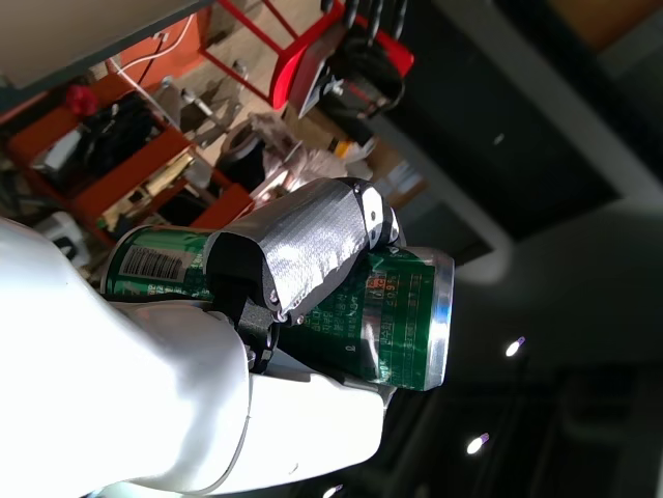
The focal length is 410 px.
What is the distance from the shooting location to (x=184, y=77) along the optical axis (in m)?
1.954

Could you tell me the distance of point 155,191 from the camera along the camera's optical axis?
1302 mm

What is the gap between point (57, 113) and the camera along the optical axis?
118.3 cm

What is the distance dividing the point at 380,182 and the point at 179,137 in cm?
326.4

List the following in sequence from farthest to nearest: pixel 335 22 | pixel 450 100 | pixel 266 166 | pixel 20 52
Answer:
pixel 450 100 > pixel 266 166 > pixel 335 22 > pixel 20 52

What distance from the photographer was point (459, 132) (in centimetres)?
306.9

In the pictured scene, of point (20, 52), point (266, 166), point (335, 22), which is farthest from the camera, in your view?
point (266, 166)

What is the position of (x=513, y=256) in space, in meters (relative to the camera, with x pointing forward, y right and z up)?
(3.473, 1.527, -0.049)

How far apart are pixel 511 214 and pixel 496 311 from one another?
47.53 inches

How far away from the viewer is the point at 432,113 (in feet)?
10.184

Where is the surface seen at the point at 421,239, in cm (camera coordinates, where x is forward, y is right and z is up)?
(447.3, 94.4, 13.1)

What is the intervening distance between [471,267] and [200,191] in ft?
9.548

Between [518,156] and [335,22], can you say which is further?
[518,156]

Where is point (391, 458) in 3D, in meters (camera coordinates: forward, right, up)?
(4.428, 0.613, -2.266)

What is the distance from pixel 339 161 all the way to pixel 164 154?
1233 mm

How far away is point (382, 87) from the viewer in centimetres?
163.5

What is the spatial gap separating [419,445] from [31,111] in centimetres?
457.3

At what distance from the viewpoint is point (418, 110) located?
317.2 centimetres

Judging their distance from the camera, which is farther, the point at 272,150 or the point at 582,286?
the point at 582,286

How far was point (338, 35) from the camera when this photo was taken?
1604 mm

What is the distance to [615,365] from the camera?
3.511m

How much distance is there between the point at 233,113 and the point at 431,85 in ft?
4.807

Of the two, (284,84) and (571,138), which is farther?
(571,138)
